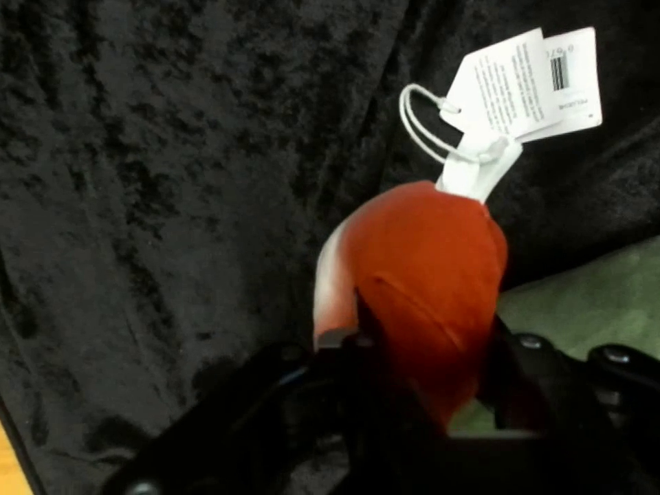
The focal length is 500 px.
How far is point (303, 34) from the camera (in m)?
0.17
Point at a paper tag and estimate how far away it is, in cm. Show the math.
Pixel: (500, 90)
Edges: (447, 100), (550, 77)
Size in the image = sqrt((550 - 447)^2 + (100 - 77)^2) = 106 px
Real size: about 3.5 cm
Depth = focal length * real size / size in the image = 500 * 3.5 / 106 = 16.5 cm
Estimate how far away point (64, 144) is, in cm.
19.4
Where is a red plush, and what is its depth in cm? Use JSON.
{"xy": [414, 251], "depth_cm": 13.5}
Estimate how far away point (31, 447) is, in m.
0.24
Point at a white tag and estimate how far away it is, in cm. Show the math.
Pixel: (570, 49)
Edges: (552, 36), (560, 134)
Size in the image = sqrt((560 - 552)^2 + (134 - 36)^2) = 98 px
Real size: about 3.3 cm
Depth = focal length * real size / size in the image = 500 * 3.3 / 98 = 16.8 cm
